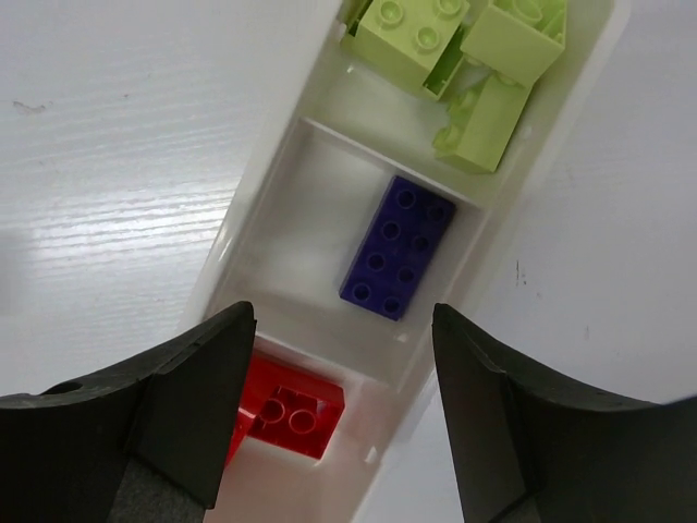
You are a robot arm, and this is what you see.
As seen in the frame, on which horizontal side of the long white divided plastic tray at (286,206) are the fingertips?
right

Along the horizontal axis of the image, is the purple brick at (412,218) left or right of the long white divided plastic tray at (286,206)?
right

